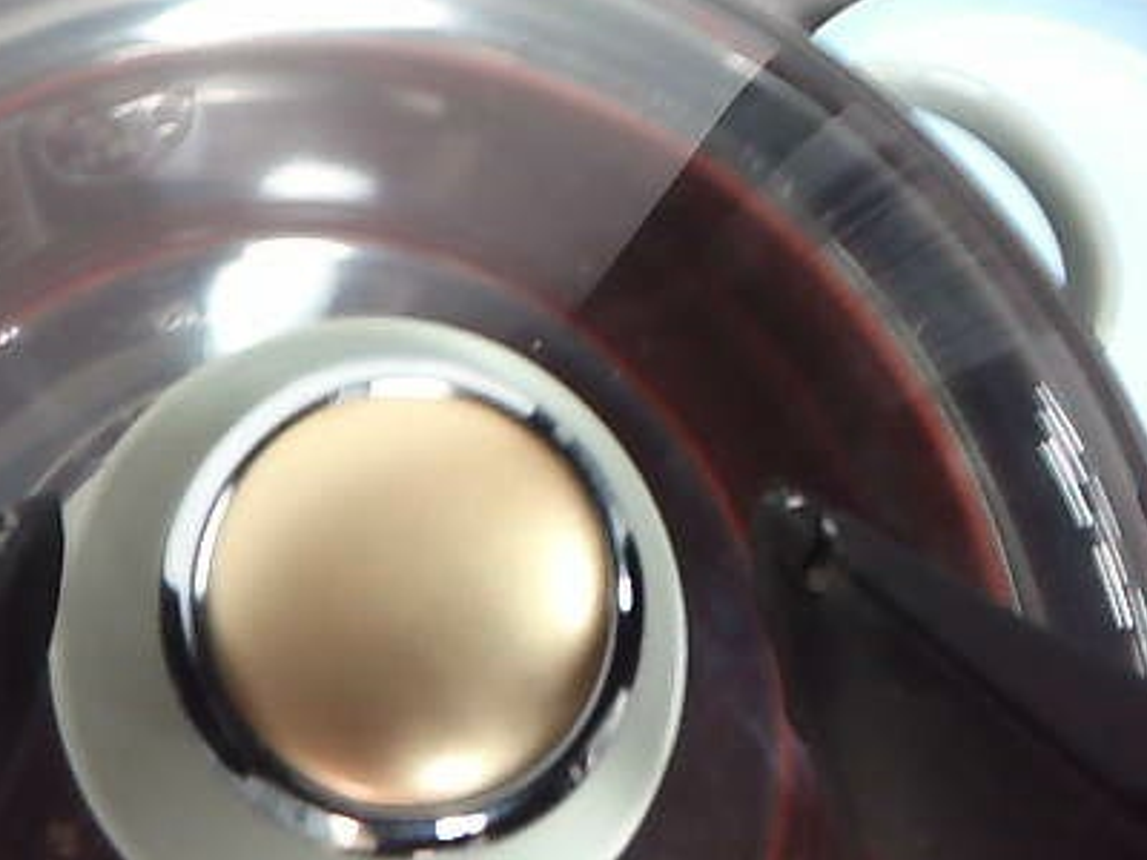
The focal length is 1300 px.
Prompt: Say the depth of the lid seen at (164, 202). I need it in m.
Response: 0.227 meters.

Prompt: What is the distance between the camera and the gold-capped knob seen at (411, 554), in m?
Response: 0.128 meters.

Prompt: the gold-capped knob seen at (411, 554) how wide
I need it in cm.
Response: 4.0 centimeters.

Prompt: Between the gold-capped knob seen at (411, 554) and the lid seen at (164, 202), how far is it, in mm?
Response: 116 millimeters.

